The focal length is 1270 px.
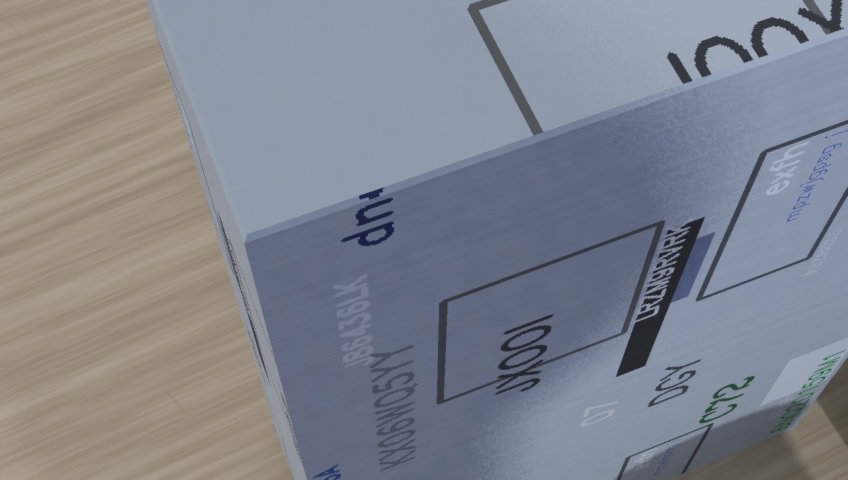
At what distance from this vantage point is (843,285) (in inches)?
11.81

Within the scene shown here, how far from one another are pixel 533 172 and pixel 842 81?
0.182ft

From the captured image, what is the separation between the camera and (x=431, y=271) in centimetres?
20.6

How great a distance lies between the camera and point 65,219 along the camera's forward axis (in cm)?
45.0

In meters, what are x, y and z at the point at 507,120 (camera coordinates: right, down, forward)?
(0.012, -0.017, 0.183)

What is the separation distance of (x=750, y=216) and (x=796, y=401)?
0.160 m

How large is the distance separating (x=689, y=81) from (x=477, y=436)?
0.414ft

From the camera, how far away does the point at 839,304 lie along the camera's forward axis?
312mm

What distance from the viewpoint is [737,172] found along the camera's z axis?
0.220m

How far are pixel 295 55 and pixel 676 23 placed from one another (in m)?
0.058

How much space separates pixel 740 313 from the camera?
28.8cm

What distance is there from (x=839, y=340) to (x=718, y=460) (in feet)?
0.269

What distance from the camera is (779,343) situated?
321 mm

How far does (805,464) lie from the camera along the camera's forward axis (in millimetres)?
408

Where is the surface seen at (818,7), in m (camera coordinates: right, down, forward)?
(0.060, -0.035, 0.193)

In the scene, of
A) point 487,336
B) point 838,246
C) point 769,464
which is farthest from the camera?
point 769,464

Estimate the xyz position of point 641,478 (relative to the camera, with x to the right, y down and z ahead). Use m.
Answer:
(0.067, 0.073, 0.389)

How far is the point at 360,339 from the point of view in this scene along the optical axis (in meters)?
0.218

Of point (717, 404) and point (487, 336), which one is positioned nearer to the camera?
point (487, 336)

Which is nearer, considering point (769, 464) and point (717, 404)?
point (717, 404)

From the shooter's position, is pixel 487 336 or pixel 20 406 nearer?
pixel 487 336

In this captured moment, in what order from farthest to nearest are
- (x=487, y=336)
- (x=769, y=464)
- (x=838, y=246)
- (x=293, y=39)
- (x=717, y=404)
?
(x=769, y=464) → (x=717, y=404) → (x=838, y=246) → (x=487, y=336) → (x=293, y=39)
